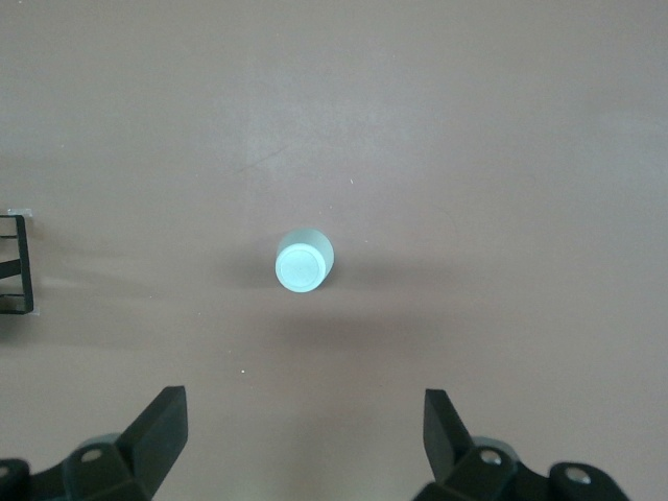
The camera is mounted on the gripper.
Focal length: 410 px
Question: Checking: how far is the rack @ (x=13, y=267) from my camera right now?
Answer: Roughly 50.8 centimeters from the viewpoint.

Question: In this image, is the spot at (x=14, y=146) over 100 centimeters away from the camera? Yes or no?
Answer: no

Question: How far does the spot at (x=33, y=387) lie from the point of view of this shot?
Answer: That's 55.9 centimeters.

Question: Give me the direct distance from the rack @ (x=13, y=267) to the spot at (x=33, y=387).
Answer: Approximately 17.8 centimeters.

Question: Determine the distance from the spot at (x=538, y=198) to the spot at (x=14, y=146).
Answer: It comes to 67.5 centimeters.

